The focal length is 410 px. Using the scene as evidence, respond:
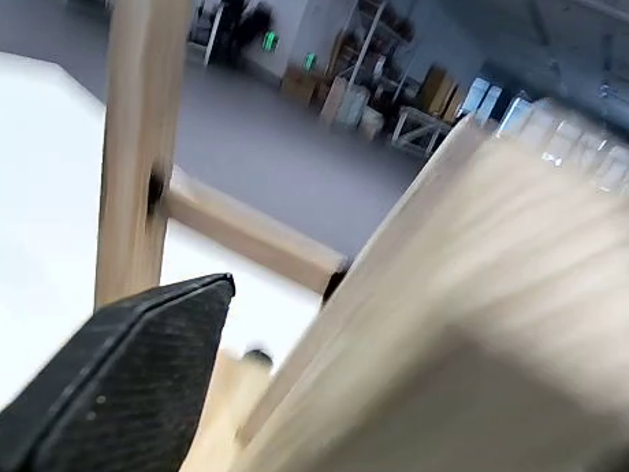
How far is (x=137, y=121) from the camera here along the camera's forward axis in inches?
5.79

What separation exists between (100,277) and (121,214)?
2.9 centimetres

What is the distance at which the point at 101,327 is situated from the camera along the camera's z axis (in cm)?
6.7

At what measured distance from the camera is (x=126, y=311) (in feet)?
0.227

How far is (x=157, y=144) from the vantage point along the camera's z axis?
0.158 meters

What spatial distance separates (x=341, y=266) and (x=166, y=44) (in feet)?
0.305

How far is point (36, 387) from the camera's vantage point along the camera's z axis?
5.8 centimetres

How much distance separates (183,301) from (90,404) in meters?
0.025

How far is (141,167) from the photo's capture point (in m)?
0.155

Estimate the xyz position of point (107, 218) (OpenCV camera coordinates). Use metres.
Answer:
(-0.074, -0.006, 0.160)

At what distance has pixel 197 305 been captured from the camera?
82mm

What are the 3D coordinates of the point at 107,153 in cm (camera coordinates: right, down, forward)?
(-6.9, -2.7, 15.2)

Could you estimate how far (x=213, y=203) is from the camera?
0.166 m

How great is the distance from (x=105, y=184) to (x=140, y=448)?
4.51 inches

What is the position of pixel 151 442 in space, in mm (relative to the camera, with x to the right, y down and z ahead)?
(-25, 32, 67)

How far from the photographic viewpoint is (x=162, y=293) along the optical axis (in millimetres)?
77
